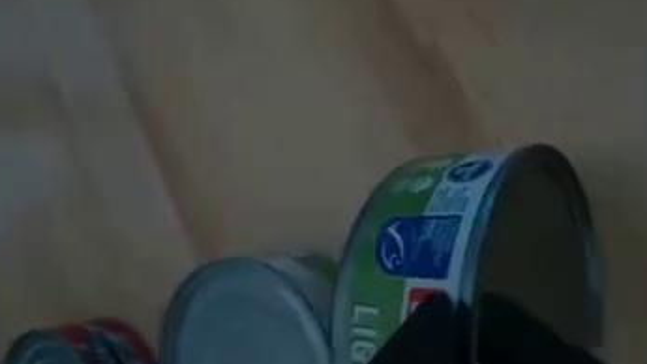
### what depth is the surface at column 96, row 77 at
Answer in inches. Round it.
12 in or so.

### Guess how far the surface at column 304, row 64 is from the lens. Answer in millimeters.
That's 234 mm.

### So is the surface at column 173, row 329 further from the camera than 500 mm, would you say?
nope

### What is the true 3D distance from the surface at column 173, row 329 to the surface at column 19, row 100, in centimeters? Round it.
It's about 19 cm.

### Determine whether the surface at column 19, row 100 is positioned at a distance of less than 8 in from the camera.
nope

